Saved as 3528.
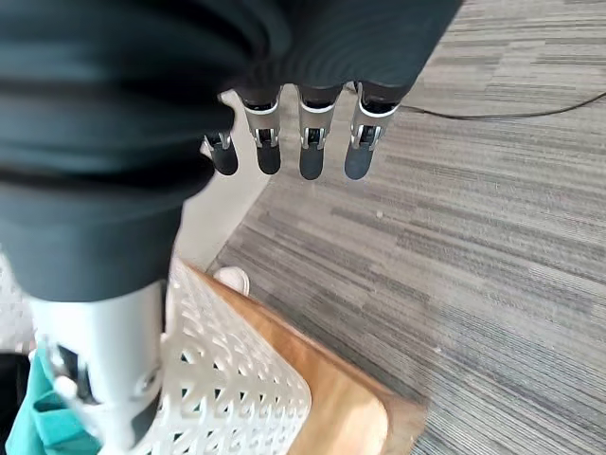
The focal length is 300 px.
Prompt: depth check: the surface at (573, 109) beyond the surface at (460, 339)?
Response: yes

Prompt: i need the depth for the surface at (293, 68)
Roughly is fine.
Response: Approximately 7 cm.

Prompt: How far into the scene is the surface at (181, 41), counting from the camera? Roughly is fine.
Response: Depth: 5 cm.

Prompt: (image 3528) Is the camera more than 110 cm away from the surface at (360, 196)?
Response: no

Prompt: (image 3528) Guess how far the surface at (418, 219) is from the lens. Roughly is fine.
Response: Estimated at 65 cm.

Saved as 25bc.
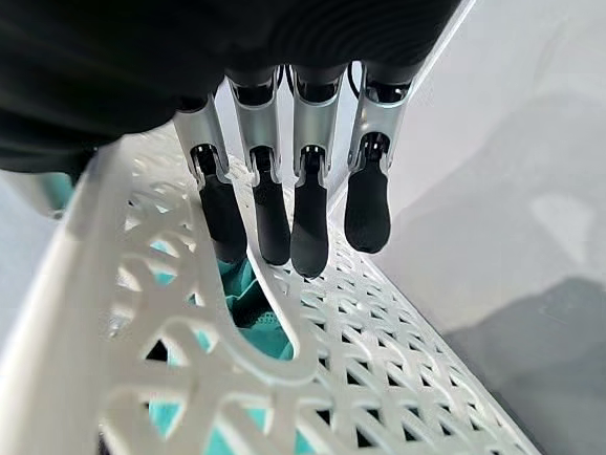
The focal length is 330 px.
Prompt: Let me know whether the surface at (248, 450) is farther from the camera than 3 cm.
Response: yes

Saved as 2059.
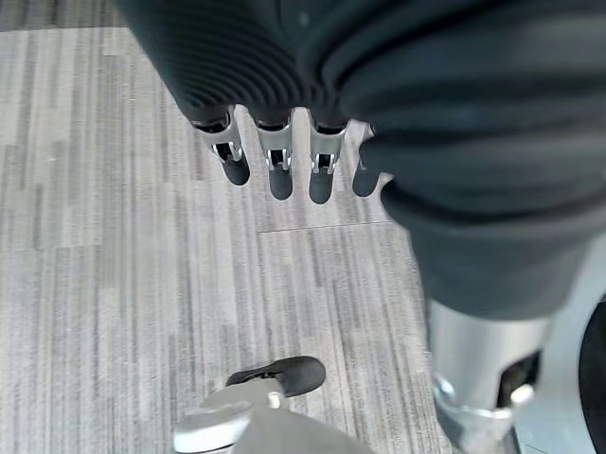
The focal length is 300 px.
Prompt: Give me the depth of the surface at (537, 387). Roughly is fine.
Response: I'd say 49 cm.

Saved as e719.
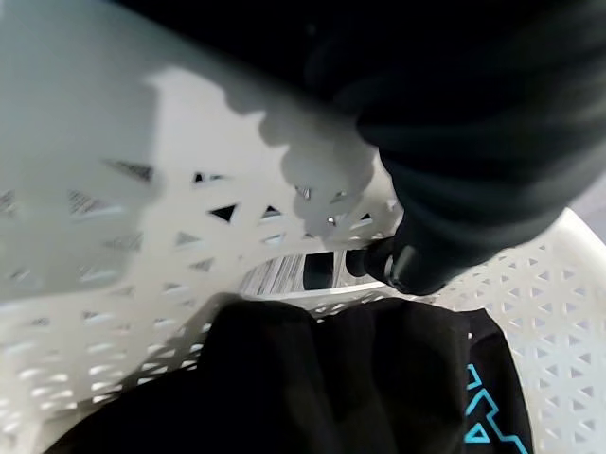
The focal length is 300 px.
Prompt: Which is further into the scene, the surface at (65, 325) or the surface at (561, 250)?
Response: The surface at (561, 250) is further.

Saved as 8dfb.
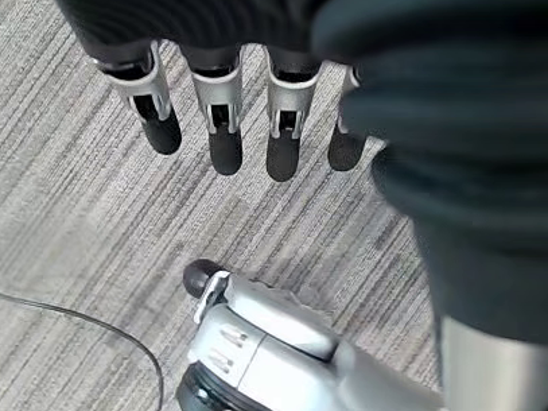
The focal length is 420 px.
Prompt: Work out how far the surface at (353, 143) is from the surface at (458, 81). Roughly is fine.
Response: 9 cm

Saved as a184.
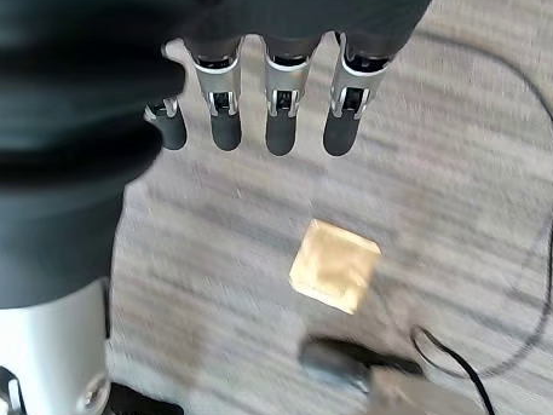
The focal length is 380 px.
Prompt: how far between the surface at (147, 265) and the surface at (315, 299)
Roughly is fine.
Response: 28 cm

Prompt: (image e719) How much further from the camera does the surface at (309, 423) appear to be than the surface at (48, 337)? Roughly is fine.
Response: By about 4 cm.

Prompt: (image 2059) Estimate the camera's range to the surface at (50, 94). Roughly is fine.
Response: Around 62 cm.

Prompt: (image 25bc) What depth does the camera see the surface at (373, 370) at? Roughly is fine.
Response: Approximately 9 cm.

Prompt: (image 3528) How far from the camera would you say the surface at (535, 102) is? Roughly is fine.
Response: Depth: 66 cm.

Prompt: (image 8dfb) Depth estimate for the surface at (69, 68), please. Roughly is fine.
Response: 58 cm, roughly.

